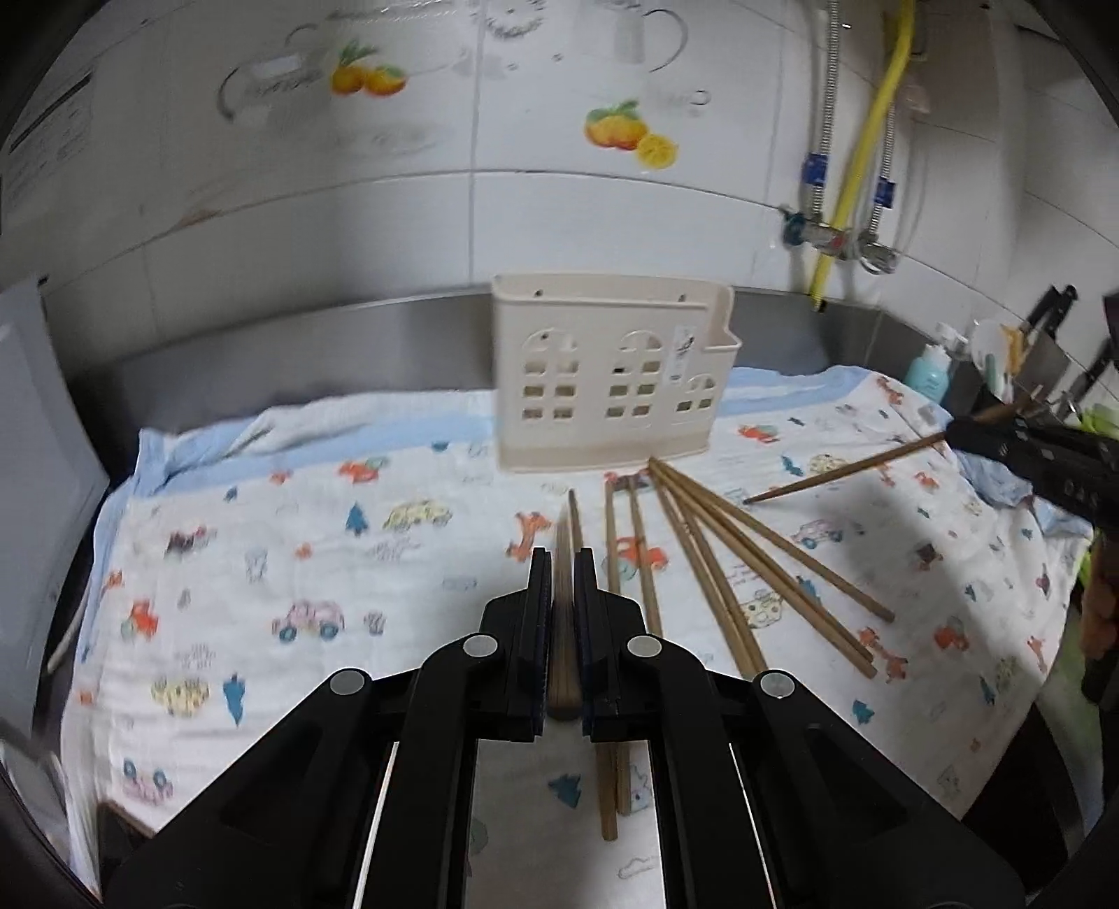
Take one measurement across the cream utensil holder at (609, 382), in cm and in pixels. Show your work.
Actual span ≈ 15.7 cm
Edges: (615, 274), (621, 467)
Span in pixels = √((621 - 615)² + (467 - 274)²) = 193 px
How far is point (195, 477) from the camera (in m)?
0.294
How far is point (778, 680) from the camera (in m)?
0.066
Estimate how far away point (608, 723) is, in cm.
6.7
